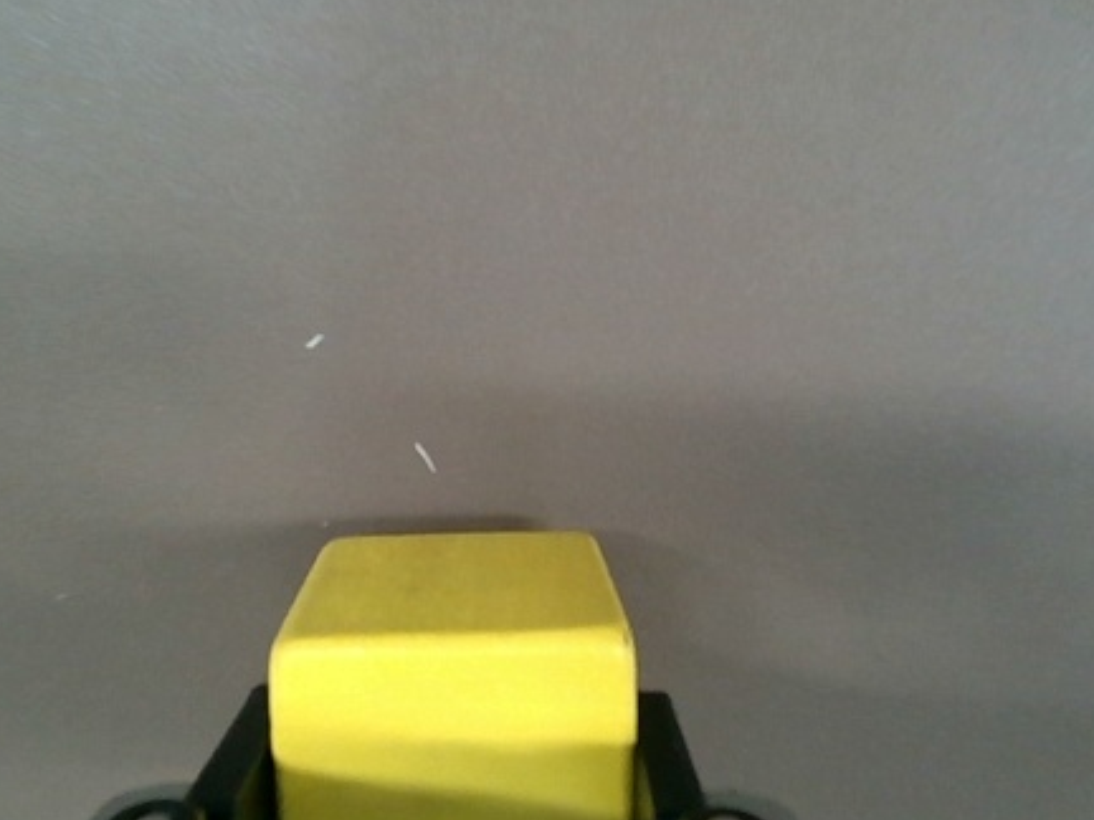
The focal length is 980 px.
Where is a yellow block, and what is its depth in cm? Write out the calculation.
Pixel: (452, 674)
Endpoints: (277, 754), (634, 740)
Span in the image = sqrt((634 - 277)^2 + (754 - 740)^2) = 357 px
Real span ≈ 4.8 cm
Depth = focal length * real span / span in the image = 980 * 4.8 / 357 = 13.2 cm
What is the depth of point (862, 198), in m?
0.179
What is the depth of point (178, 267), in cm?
17.9
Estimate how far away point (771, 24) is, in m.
0.174
